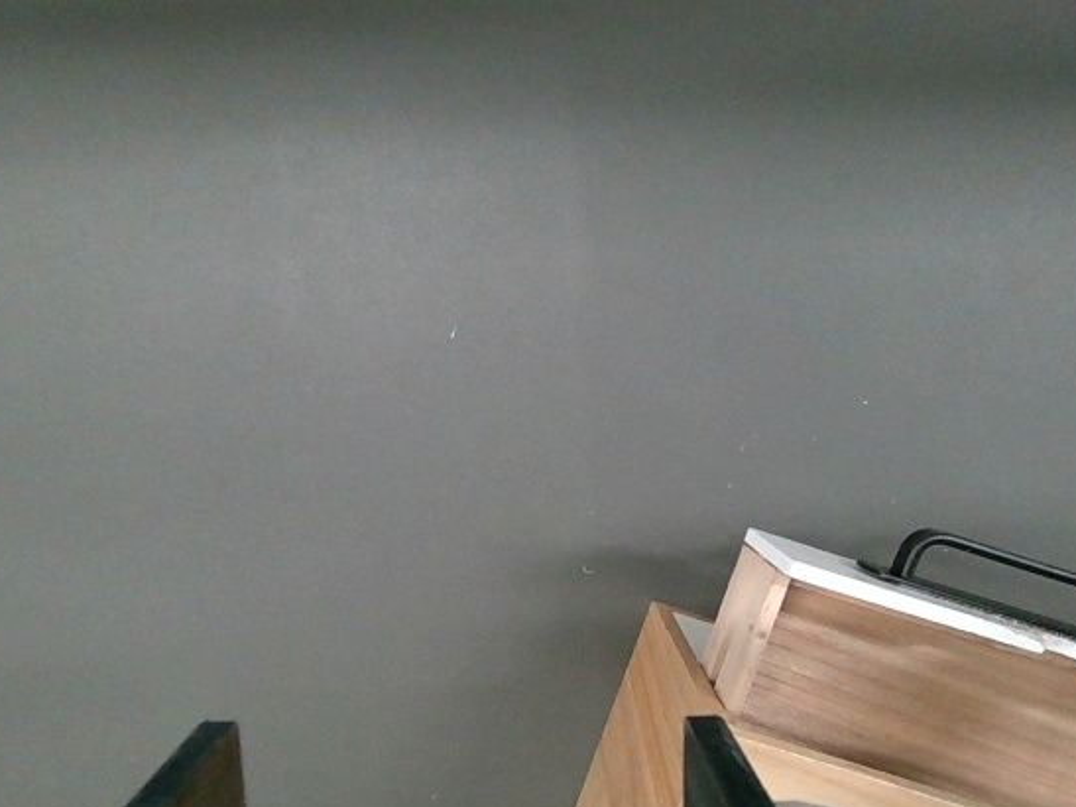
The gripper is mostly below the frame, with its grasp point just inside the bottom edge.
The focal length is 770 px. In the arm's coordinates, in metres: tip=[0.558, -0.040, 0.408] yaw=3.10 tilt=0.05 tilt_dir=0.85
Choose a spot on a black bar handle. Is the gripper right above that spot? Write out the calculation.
Black bar handle: at (925, 540)
Going straight down, the gripper lands at: (519, 491)
Gap right in the picture ≈ 0.226 m
Gap up in the picture ≈ -0.007 m
Picture right, in the arm's axes = (cos(yaw), sin(yaw)) = (cos(3.10), sin(3.10)) = (-0.999, 0.042)
Picture up, in the arm's axes = (-sin(yaw), cos(yaw)) = (-0.042, -0.999)
Move = gap right × picture right + gap up × picture up = 0.226 × (-0.999, 0.042) + (-0.007) × (-0.042, -0.999) = (-0.225, 0.016) m
Target = tip + move = (0.558, -0.040) + (-0.225, 0.016) = (0.333, -0.024) m
Distance to move = √((-0.225)² + 0.016²) = 0.226 m
Lined up (within 0.02 m)? 0.226 ≥ 0.02, so no
